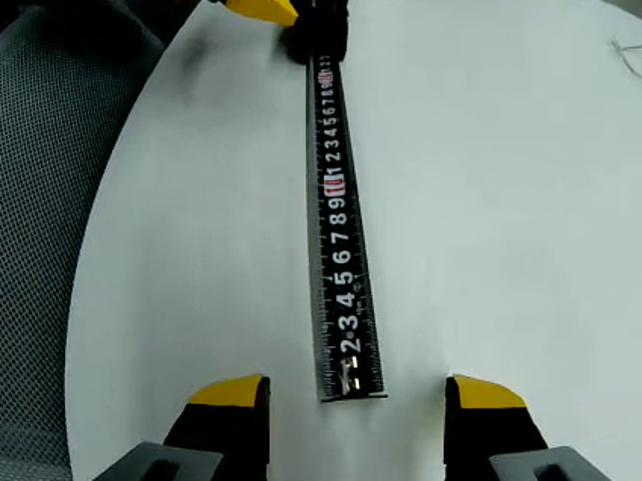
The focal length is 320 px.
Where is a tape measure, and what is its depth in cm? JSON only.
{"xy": [345, 335], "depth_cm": 12.0}
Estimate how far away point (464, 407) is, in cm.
8.0
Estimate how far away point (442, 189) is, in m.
0.166
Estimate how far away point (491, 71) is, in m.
0.216
